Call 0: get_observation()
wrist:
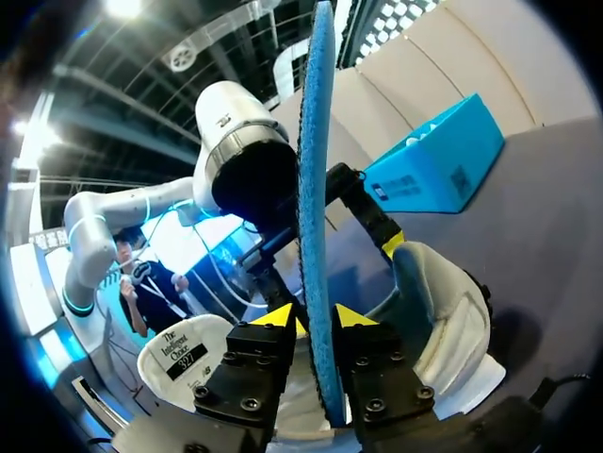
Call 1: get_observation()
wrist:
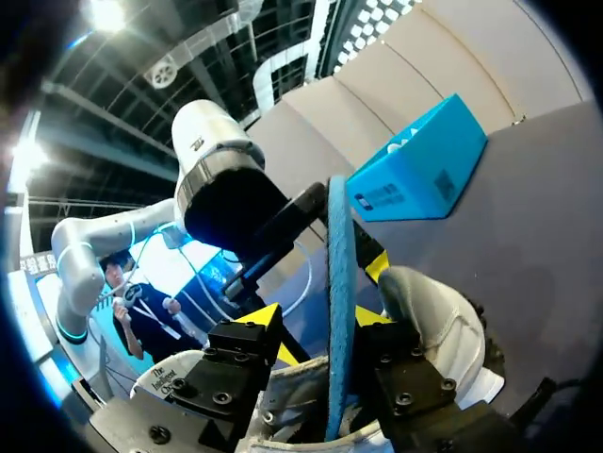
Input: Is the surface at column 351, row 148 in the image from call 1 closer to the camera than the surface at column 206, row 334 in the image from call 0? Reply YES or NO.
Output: NO.
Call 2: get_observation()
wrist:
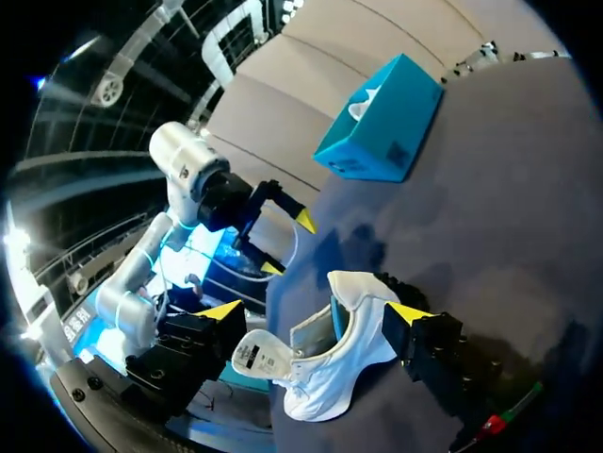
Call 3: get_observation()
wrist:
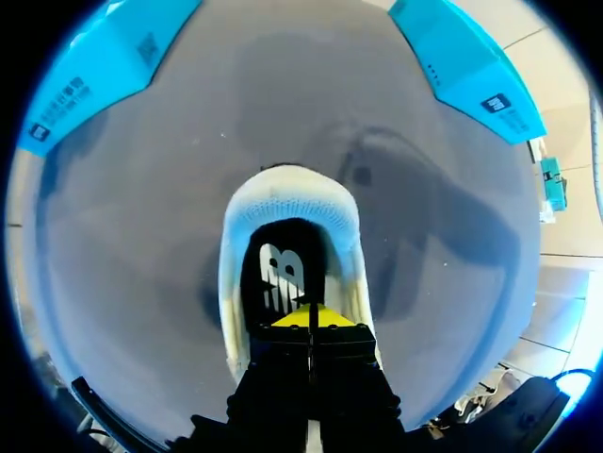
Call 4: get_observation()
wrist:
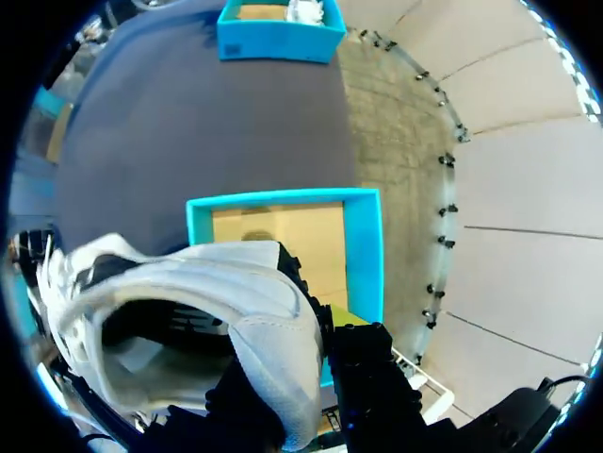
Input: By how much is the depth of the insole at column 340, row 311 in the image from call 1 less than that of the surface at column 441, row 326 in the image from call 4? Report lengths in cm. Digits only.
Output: 146
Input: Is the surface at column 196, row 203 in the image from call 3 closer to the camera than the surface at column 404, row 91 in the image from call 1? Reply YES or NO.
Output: YES.
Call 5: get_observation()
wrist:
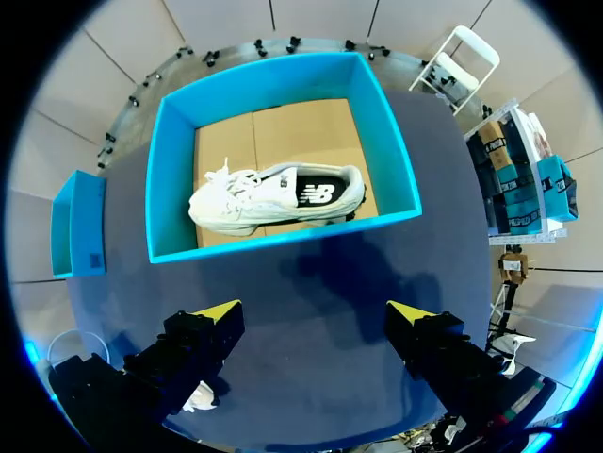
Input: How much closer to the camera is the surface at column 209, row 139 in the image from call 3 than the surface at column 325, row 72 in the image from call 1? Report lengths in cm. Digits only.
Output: 441
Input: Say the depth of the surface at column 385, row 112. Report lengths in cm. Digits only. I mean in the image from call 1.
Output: 183
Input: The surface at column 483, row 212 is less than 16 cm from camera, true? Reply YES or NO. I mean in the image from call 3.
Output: NO.
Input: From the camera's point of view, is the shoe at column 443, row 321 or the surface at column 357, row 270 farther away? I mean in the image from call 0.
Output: surface at column 357, row 270
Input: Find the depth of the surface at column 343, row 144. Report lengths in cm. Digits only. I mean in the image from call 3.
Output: 18
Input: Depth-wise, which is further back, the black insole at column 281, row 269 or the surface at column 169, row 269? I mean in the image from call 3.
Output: surface at column 169, row 269
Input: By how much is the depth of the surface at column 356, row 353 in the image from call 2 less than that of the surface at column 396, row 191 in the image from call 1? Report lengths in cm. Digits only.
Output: 17
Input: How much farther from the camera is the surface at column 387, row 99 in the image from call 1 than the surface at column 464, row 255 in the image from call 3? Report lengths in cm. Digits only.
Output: 151
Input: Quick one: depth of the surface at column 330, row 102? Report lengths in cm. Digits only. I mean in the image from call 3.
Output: 18
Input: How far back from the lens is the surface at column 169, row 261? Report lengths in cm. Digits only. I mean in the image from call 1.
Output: 142
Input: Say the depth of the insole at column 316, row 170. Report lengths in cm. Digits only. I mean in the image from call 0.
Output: 7
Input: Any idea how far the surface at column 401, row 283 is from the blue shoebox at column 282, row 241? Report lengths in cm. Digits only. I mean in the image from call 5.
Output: 26
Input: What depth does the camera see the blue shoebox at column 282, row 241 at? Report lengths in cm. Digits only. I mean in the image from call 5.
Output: 21
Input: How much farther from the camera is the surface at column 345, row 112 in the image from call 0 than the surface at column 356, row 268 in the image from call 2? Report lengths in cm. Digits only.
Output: 123
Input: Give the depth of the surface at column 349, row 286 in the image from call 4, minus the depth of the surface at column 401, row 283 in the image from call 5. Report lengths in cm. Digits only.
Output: 10
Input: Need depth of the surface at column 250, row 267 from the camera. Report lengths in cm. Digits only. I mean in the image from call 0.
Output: 17
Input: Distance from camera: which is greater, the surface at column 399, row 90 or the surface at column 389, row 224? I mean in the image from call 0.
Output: surface at column 399, row 90
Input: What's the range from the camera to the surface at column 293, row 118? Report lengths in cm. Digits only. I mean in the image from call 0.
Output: 166
